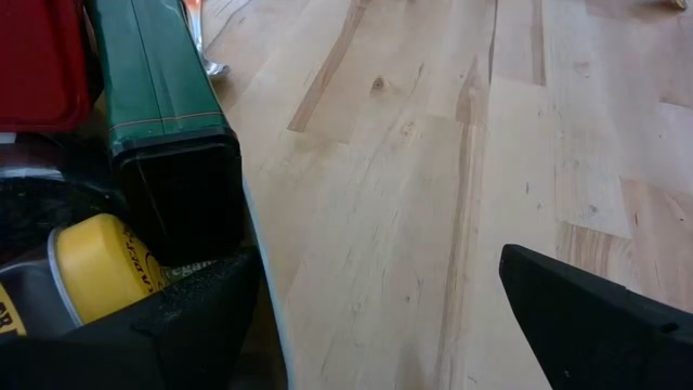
- is the red tin at <39, 54> more right than the gripper fingers
(Y/N)
= N.
- Up or down, in the image from the gripper's camera, to point the fingers at the red tin at <39, 54>?
= up
- What's the depth of the red tin at <39, 54> in this frame in inches?
= 3.4
